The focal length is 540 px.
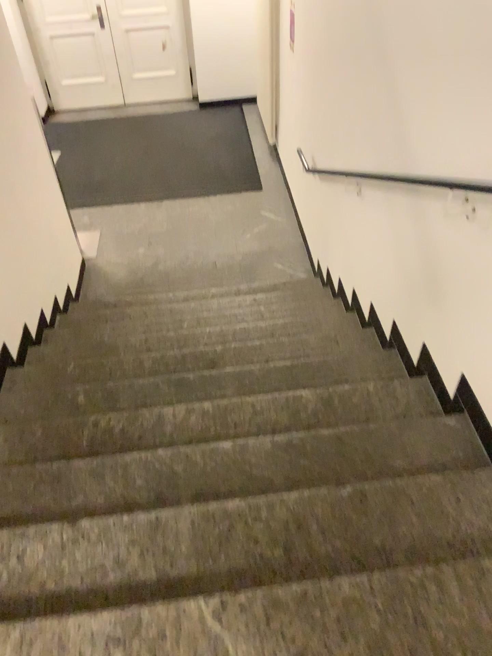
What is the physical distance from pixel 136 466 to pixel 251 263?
284cm

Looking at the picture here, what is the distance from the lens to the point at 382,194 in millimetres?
2543

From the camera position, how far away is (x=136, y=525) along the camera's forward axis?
4.96 ft

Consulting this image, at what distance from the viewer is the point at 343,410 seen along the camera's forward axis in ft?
6.87

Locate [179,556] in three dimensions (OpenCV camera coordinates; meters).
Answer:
(-0.17, 0.61, 1.41)

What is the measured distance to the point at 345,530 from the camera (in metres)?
1.46

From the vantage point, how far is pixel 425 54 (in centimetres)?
189

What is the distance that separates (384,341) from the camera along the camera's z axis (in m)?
2.77

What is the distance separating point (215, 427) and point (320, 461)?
1.44 feet

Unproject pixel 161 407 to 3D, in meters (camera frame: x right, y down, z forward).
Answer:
(-0.34, 0.35, 2.23)

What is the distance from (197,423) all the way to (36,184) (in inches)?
85.3

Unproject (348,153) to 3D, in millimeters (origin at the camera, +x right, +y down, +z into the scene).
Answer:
(571, -923, 2992)

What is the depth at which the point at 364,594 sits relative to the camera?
121 cm

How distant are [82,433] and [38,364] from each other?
0.88m

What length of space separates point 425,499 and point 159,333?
204 cm

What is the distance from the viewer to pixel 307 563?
1.37m

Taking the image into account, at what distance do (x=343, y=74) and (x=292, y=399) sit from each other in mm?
1851

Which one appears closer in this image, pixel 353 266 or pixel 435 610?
pixel 435 610

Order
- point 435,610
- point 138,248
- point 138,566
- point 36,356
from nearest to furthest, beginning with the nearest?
point 435,610 < point 138,566 < point 36,356 < point 138,248

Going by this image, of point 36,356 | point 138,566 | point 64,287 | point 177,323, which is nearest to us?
point 138,566

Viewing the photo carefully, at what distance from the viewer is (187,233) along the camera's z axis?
4.98 meters

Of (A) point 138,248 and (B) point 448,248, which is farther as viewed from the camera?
(A) point 138,248

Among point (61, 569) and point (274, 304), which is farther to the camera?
point (274, 304)
